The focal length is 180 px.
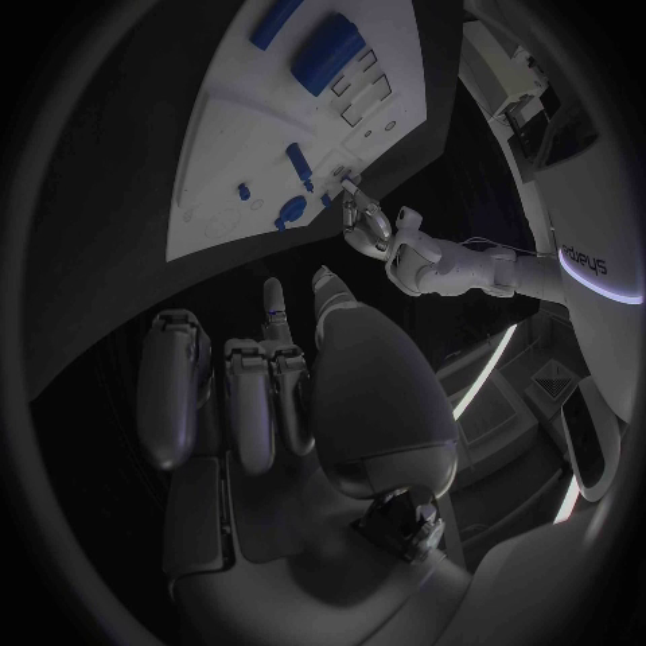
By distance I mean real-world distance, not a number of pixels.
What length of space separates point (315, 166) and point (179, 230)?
0.201 meters

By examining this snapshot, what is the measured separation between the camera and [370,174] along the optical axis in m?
0.376

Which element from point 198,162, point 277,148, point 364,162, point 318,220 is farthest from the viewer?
point 318,220

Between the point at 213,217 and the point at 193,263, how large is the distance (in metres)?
0.111

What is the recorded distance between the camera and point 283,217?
1.031ft

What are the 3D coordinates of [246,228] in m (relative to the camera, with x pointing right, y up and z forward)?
(-0.121, 0.129, 0.287)

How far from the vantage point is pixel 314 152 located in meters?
0.202

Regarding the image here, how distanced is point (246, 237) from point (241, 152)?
210 millimetres

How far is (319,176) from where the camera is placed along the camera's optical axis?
26.4cm

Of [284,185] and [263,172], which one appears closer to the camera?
[263,172]

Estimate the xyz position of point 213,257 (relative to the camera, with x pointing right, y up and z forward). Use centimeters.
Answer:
(-19.6, 9.6, 30.5)

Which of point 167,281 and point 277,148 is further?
point 167,281

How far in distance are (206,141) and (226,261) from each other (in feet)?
0.934

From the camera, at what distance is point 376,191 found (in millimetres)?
525

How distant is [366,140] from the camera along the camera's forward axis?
0.221m

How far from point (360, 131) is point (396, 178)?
40.3cm

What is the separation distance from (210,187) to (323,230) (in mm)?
509

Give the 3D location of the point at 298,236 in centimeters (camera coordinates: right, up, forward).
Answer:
(-5.6, 20.0, 51.5)

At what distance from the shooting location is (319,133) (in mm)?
171

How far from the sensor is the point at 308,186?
0.264 meters

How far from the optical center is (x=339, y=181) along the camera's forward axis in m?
0.312

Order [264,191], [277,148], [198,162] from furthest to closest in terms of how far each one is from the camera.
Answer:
[264,191] > [277,148] > [198,162]

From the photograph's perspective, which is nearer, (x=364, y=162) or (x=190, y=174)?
(x=190, y=174)
